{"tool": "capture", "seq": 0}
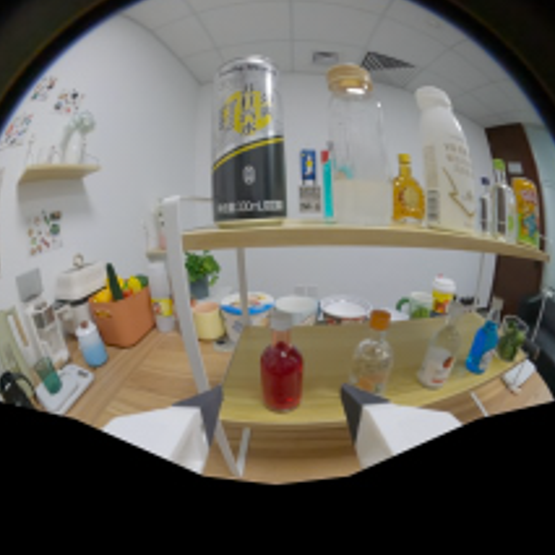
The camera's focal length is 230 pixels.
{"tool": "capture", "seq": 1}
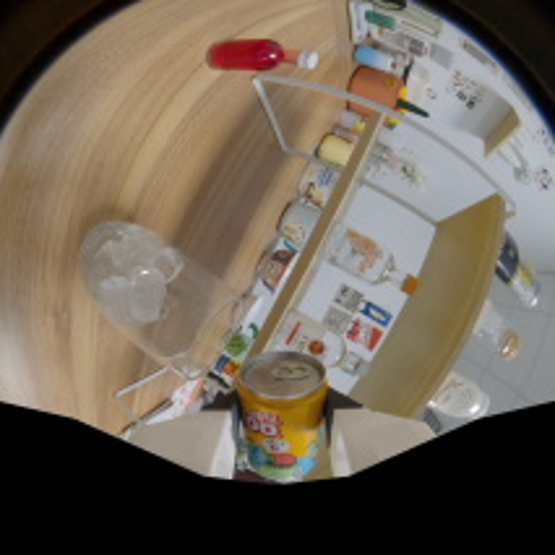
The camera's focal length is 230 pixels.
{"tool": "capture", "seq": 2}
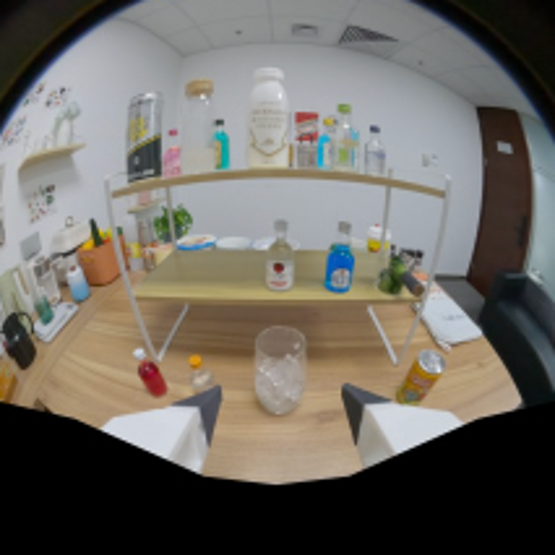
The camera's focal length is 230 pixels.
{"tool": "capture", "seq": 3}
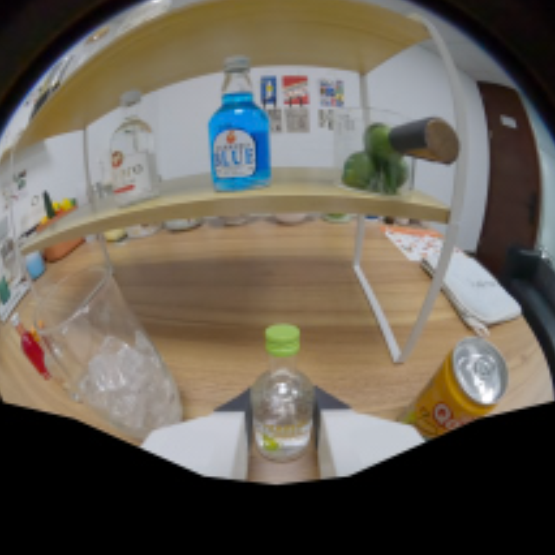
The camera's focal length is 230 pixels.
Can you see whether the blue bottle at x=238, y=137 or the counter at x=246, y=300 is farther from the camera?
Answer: the counter
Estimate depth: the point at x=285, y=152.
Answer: approx. 65.5 inches
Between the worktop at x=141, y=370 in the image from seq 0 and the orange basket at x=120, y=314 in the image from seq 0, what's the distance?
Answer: approx. 6.6 inches
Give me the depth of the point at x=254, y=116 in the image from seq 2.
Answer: approx. 8.7 inches
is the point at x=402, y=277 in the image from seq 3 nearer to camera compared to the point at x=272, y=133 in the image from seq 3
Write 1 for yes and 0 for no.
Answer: 1
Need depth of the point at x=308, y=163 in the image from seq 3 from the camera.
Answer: approx. 67.0 inches
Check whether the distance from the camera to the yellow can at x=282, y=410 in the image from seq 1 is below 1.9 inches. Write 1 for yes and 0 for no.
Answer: 0
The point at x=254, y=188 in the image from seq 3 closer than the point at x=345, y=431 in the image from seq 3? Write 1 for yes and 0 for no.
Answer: 0
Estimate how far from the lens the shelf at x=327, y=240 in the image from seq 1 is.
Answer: approx. 7.4 inches
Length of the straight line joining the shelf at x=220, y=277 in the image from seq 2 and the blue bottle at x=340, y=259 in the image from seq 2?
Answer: approx. 7.7 inches
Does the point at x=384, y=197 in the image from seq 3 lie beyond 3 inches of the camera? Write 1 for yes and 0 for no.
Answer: 1
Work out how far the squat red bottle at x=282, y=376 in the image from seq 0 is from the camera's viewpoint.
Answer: approx. 6.9 inches
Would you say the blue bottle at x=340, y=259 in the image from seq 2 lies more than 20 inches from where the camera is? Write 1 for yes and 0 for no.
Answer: 0
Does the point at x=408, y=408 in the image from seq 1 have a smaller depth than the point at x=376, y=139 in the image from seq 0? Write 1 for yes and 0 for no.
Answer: 0
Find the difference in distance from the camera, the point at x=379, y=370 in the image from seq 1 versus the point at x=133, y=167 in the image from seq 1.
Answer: approx. 6.0 inches
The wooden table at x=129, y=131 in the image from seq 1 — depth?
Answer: approx. 4.6 inches
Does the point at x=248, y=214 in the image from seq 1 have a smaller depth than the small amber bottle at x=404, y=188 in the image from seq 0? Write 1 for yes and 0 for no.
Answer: 0
